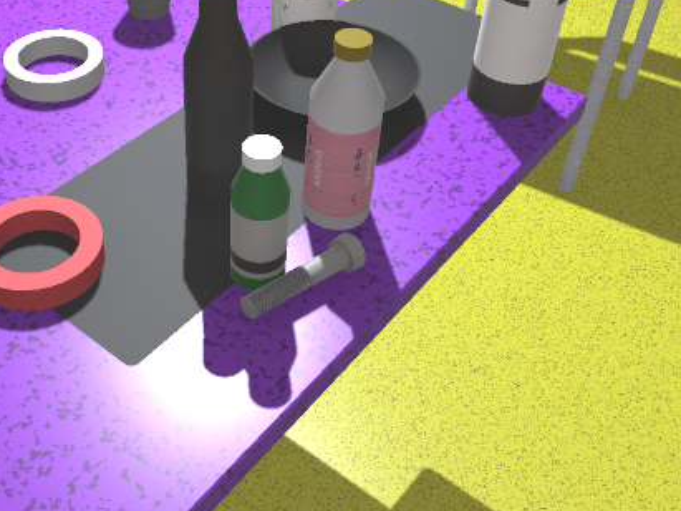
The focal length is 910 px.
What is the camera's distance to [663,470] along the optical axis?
1408 millimetres

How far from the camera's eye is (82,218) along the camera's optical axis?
763 millimetres

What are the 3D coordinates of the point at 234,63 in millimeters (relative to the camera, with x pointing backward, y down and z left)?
(-729, -155, 86)

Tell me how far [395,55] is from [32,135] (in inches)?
15.33

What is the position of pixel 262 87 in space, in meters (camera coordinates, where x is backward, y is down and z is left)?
(-0.933, -0.174, 0.080)

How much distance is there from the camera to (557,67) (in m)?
2.16

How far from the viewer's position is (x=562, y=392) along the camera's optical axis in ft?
4.89

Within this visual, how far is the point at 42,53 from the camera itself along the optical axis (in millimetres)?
970

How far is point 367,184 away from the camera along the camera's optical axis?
2.604 feet

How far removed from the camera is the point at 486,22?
911 millimetres

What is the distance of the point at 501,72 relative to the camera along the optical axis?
3.036ft

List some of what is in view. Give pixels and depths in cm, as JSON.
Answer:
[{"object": "bolt", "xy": [305, 276], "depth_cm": 74.1}, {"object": "bottle", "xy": [216, 82], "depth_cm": 73.2}]
